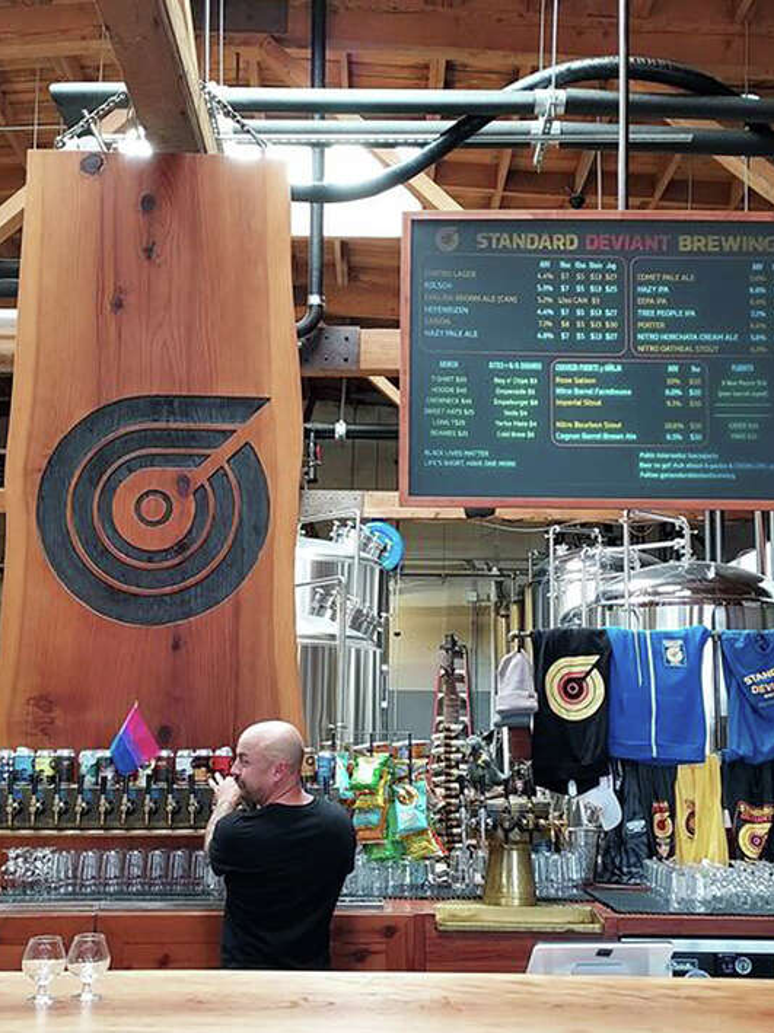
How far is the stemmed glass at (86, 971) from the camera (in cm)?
217.2
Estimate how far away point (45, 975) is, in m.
2.154
